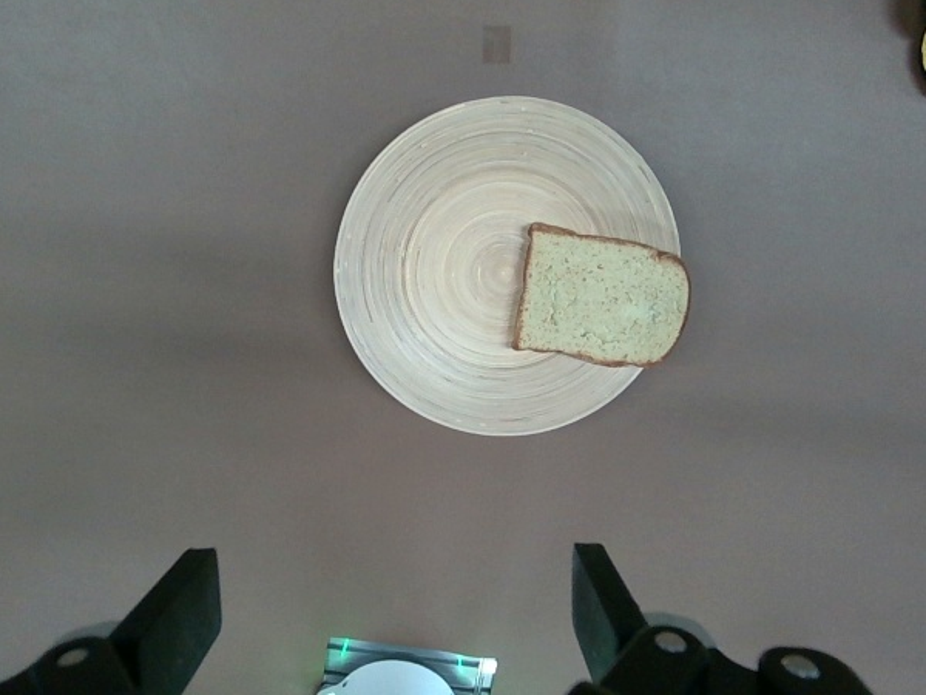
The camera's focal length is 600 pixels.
**Which side of the fingers is the plate at (443, 207) on, and how far over?**
Right 1.6 centimetres

**Which side of the fingers is the bread at (605, 300) on, and how far over?
(A) right 15.6 centimetres
(B) left 15.6 centimetres**
(A) right 15.6 centimetres

**Which side of the fingers is the brown crust at (536, 224) on, and how far over?
(A) right 9.7 centimetres
(B) left 9.7 centimetres**
(A) right 9.7 centimetres

**Please tell me if, in the camera image, the end effector must shift up or down to be aimed at the brown crust at (536, 224).
(A) down
(B) up**
(B) up

